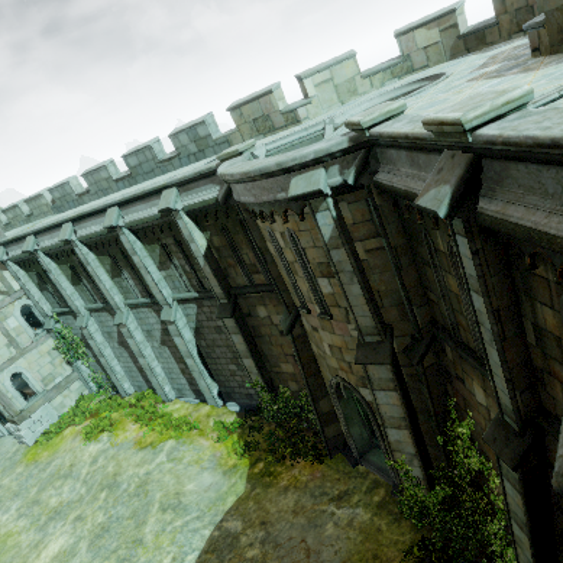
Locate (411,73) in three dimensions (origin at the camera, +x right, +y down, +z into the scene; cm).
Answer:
(465, -732, 1648)

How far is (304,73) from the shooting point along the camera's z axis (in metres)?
16.7

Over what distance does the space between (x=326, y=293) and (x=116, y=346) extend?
17.2 metres

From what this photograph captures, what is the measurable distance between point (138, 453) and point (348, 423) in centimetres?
1086

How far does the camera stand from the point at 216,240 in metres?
17.1

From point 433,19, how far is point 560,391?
13583 mm

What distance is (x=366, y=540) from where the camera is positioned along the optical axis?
41.7 feet

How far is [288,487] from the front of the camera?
15.7 meters

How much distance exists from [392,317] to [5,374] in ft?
77.6

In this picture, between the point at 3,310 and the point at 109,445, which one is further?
the point at 3,310

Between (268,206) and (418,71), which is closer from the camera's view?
(268,206)

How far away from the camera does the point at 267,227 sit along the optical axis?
12212 mm

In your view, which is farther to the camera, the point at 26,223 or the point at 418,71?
the point at 26,223

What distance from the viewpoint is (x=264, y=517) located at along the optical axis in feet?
49.2

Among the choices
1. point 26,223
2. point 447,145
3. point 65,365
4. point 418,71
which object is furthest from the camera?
point 26,223

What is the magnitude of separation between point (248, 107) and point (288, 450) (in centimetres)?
1290

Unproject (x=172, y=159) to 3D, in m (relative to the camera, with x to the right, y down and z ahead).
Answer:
(-4.69, -5.30, 21.16)

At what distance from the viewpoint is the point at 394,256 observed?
975cm

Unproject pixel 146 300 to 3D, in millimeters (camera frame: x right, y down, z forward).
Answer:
(-5997, 902, 21425)

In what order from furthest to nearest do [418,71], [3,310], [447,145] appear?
[3,310] > [418,71] > [447,145]

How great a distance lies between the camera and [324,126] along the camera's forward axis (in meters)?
13.9

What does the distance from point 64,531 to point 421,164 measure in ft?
63.0

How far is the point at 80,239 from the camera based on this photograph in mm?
21305
